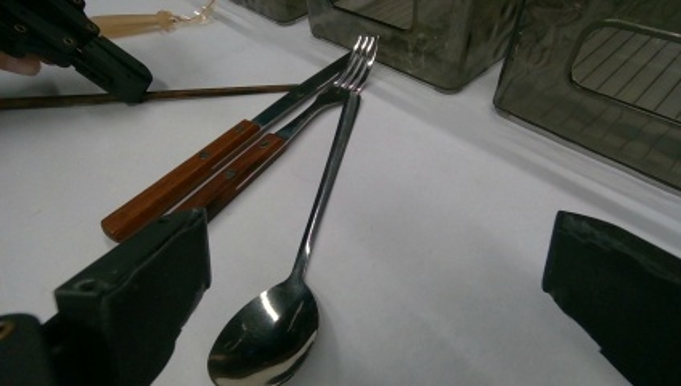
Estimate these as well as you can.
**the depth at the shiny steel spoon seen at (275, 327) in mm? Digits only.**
122

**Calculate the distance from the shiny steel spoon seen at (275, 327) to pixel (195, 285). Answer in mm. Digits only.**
50

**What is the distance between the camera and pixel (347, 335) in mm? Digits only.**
132

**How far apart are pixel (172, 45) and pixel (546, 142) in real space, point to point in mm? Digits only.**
312

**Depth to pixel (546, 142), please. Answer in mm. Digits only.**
186

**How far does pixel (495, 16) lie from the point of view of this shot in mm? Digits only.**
209

